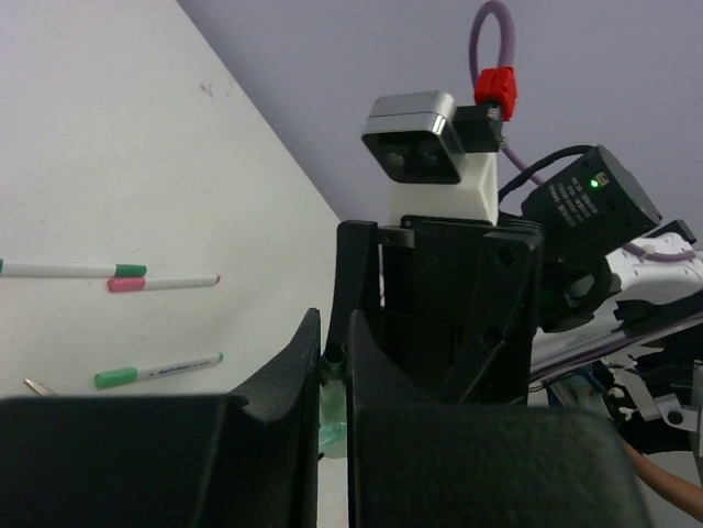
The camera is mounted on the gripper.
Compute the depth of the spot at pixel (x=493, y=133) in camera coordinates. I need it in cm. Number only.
18.9
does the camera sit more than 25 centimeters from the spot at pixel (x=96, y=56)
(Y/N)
Y.
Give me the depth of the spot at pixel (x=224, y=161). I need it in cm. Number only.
60.9
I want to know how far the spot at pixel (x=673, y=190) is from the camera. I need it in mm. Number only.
644
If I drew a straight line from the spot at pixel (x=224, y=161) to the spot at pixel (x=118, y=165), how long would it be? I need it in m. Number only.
0.169
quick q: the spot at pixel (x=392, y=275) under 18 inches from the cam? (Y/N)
Y.
